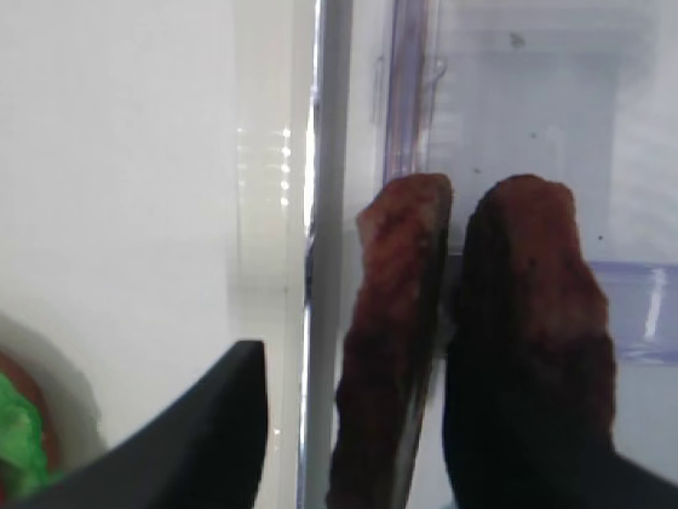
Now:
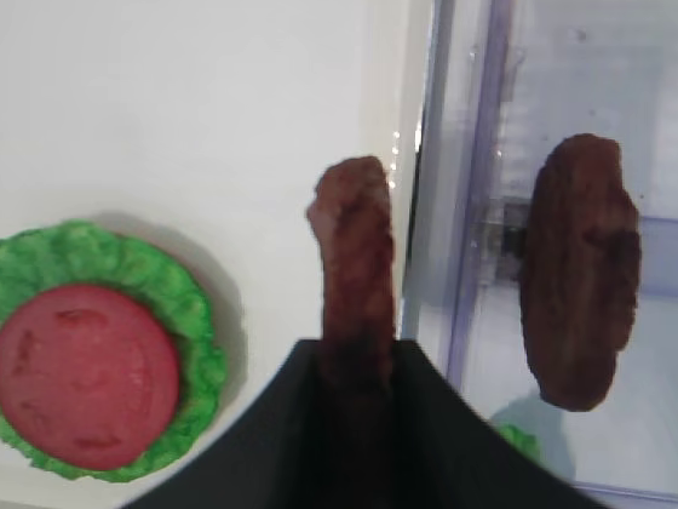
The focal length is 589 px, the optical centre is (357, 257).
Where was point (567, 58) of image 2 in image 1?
[497, 69]
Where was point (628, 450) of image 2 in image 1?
out of view
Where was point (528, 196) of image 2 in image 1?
[459, 246]
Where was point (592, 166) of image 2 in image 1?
[537, 229]
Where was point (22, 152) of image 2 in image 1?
out of view
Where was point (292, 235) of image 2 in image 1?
[157, 310]
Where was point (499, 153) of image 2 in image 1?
hidden
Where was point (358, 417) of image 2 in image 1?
moved
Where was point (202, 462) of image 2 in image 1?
on the gripper
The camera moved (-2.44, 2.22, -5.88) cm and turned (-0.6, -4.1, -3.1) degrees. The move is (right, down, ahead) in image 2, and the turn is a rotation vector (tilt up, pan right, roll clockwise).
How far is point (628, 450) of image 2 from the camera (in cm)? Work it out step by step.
Match in image 1: out of view, so can't triangulate
Depth by eye ≈ 27.2 cm
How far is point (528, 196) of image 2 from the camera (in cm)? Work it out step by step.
Match in image 1: (459, 246)
Lens distortion: small
With the camera's turn undone = (459, 246) rotated by (0.6, 4.1, 3.1) degrees = (504, 246)
Shift in y = 246 - 196 = 50 px
Pixels from centre = 246 - 257 = -11 px
Depth = (focal length × move down - pixels from centre × move ahead) / shift = (589 × 2.22 - (-11) × (-5.88)) / 50 = (1307.58 - 64.68) / 50 = 1242.9 / 50 = 24.9 cm
